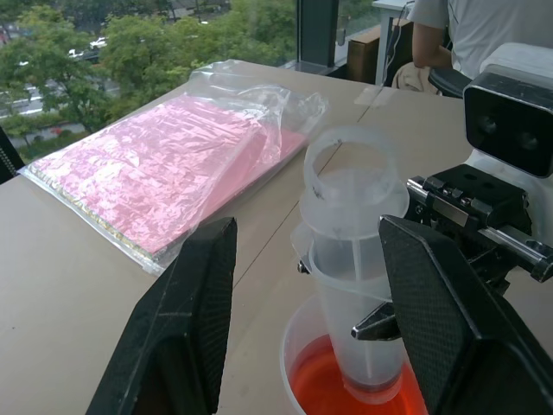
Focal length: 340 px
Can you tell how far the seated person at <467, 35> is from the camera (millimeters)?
904mm.
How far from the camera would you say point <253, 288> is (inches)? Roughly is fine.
13in.
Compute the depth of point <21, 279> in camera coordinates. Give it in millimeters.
339mm.
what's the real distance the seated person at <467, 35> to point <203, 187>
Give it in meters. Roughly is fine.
0.89m.
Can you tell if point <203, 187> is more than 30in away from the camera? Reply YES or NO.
NO.
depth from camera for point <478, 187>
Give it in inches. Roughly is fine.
6in.
